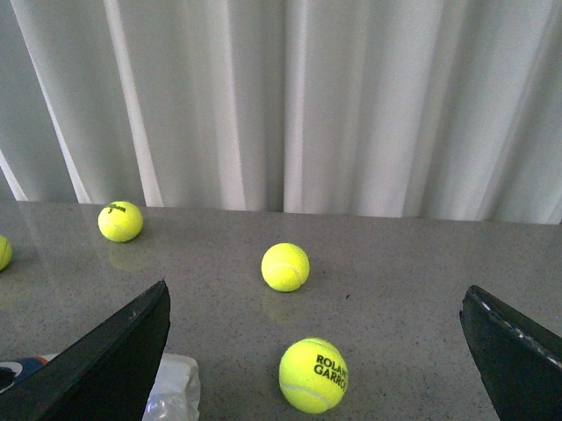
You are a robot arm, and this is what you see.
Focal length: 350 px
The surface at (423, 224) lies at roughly 65.9 cm from the camera.
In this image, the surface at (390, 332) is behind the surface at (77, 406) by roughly 37.1 cm.
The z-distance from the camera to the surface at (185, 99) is 61.0 cm.
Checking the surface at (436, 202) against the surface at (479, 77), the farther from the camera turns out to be the surface at (436, 202).
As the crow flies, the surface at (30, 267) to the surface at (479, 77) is 77.3 cm.
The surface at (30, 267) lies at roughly 53.9 cm from the camera.
